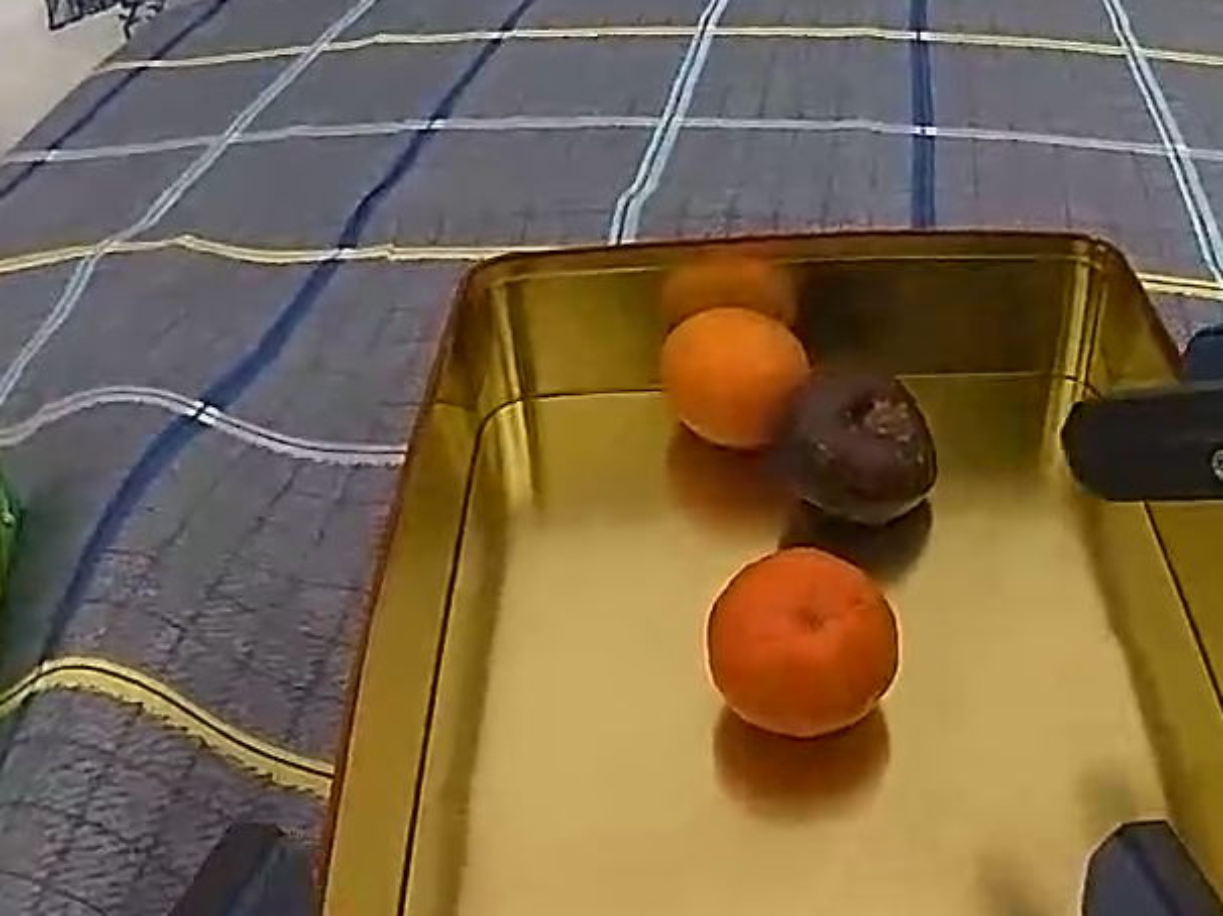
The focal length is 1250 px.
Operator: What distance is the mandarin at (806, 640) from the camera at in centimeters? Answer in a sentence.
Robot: The mandarin at (806, 640) has a depth from the camera of 24.5 cm.
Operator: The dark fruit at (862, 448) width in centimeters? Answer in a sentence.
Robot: Width-wise, the dark fruit at (862, 448) comes in at 3.8 cm.
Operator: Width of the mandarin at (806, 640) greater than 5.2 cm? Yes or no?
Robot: No
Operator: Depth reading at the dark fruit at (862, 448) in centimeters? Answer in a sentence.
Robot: The photo places the dark fruit at (862, 448) at a depth of 29.5 cm.
